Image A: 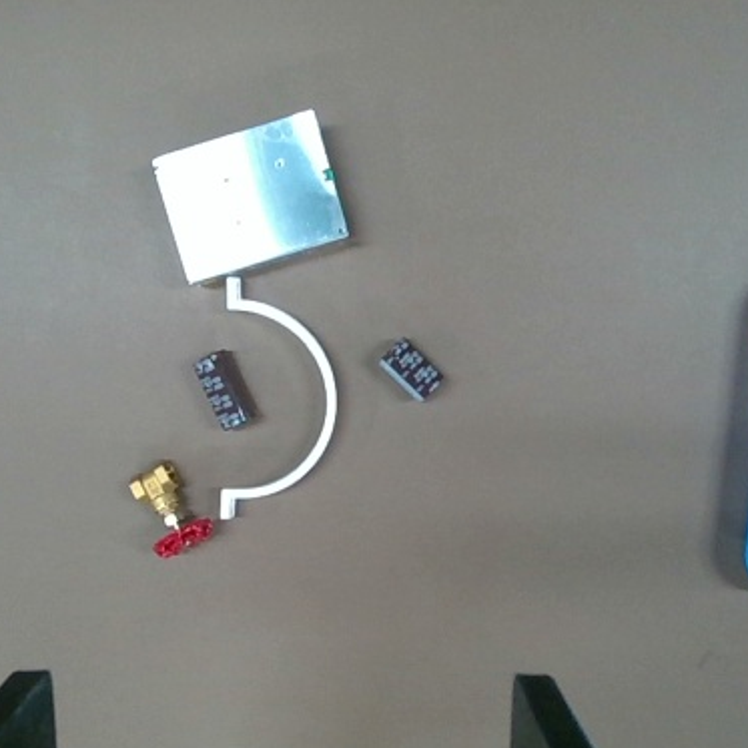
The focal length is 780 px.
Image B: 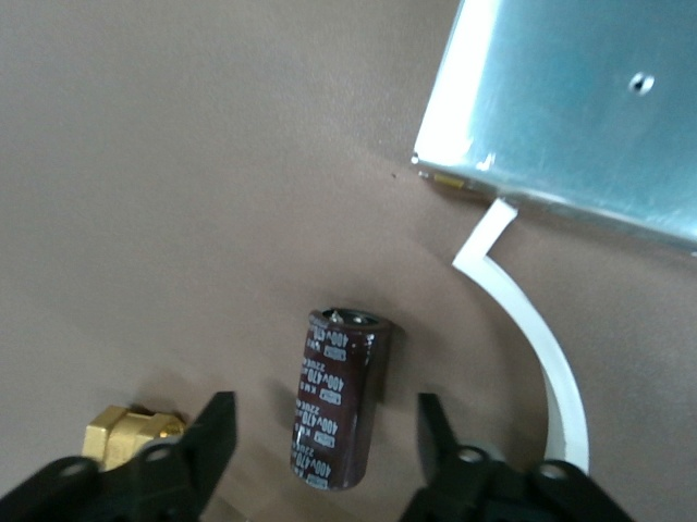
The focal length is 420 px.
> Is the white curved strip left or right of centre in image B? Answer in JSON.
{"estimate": "right"}
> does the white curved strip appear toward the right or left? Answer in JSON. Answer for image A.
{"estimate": "left"}
